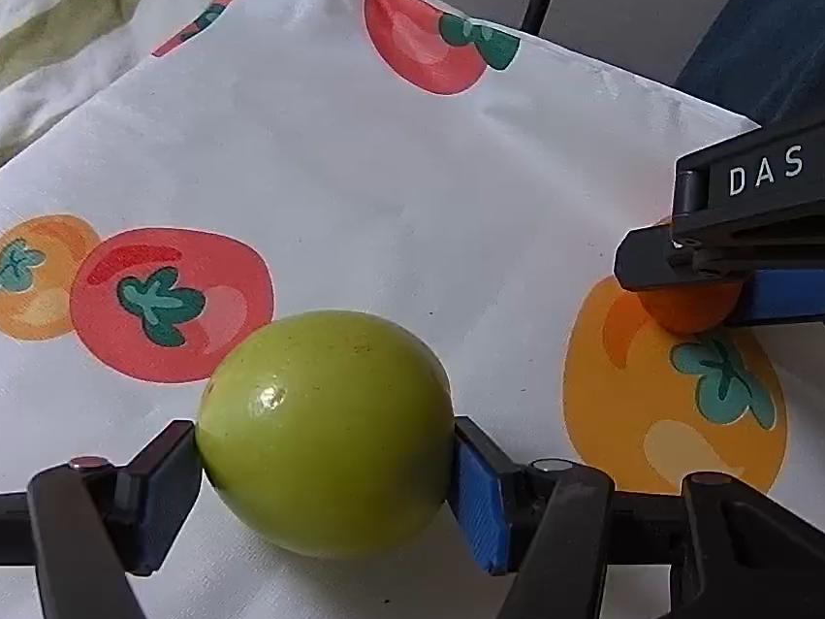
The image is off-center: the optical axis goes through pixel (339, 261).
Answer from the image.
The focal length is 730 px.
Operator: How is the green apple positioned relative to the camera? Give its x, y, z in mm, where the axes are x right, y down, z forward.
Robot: [1, 26, 126]
